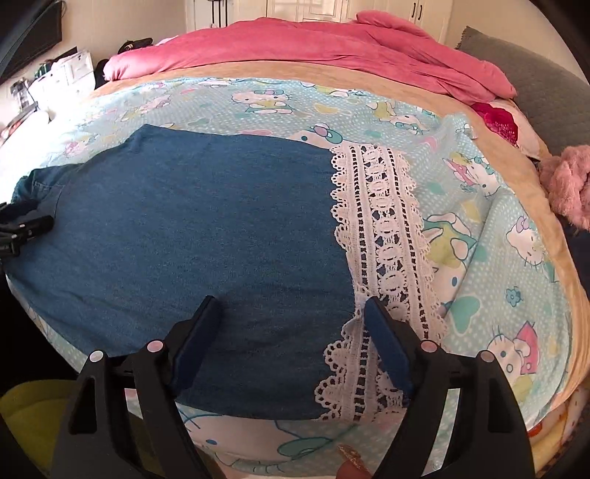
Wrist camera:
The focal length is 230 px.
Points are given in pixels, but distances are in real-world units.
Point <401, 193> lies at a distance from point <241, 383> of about 158 mm.
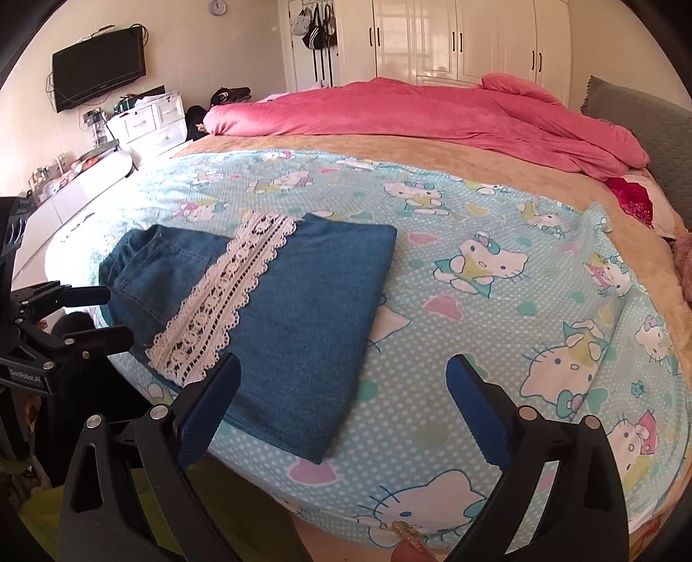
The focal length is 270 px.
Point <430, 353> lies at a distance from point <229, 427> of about 163 mm.
